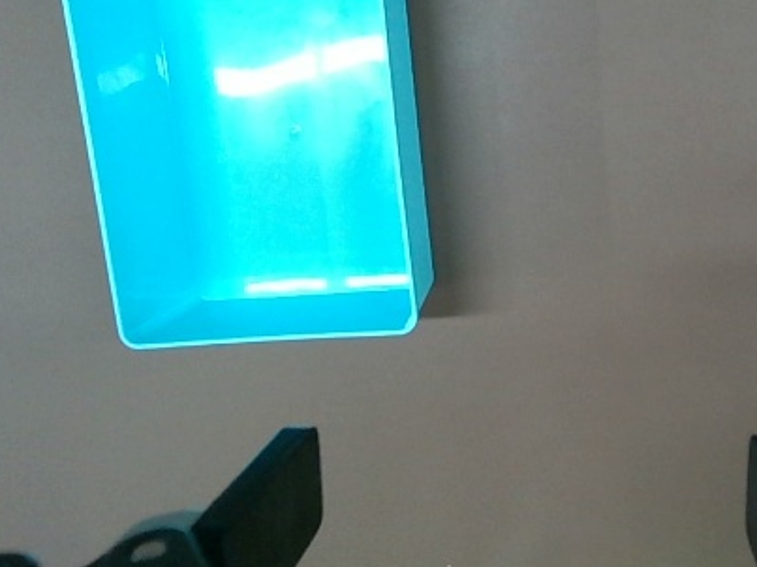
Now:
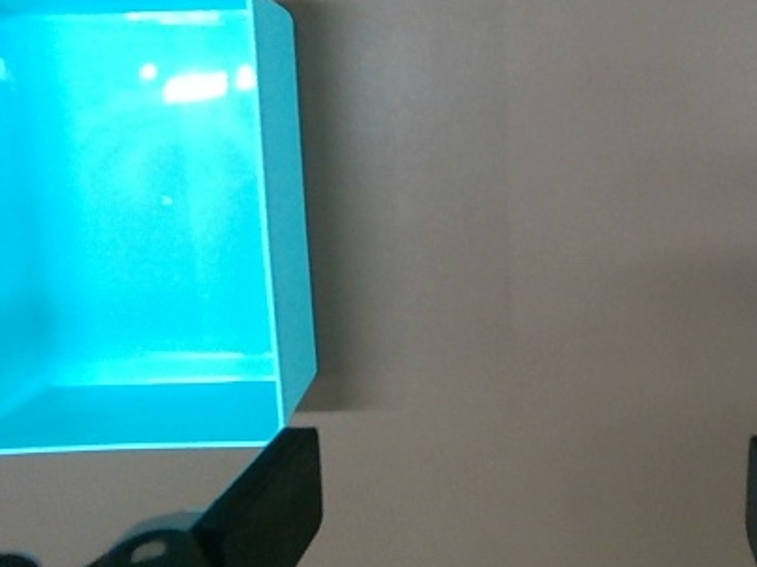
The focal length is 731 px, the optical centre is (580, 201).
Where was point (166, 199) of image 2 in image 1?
[295, 128]
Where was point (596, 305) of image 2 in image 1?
[687, 210]
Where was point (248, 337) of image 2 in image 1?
[372, 250]
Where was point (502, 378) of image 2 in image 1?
[602, 281]
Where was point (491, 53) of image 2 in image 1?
out of view
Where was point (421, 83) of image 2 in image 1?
[520, 10]
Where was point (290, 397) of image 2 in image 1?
[418, 293]
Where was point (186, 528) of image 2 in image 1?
on the gripper
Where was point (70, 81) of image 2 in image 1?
[209, 24]
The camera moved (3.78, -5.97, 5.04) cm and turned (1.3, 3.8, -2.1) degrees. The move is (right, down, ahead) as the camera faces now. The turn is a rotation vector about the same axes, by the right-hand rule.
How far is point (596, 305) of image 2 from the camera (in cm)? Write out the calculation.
Match in image 1: (687, 210)
Lens distortion: small
Without the rotation = (687, 210) rotated by (-1.3, -3.8, 2.1) degrees = (637, 229)
Shift in y = 229 - 305 = -76 px
Pixels from centre = 229 - 201 = 28 px
Depth = (focal length · move down - pixels from centre · move ahead) / shift = (731 · (-5.97) - 28 · 5.04) / (-76) = (-4364.07 - 141.12) / (-76) = -4505.19 / (-76) = 59.3 cm
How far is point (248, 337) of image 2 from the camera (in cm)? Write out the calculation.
Match in image 1: (372, 250)
Lens distortion: small
Without the rotation = (372, 250) rotated by (-1.3, -3.8, 2.1) degrees = (316, 259)
Shift in y = 259 - 337 = -78 px
Pixels from centre = 259 - 201 = 58 px
Depth = (focal length · move down - pixels from centre · move ahead) / shift = (731 · (-5.97) - 58 · 5.04) / (-78) = (-4364.07 - 292.32) / (-78) = -4656.39 / (-78) = 59.7 cm
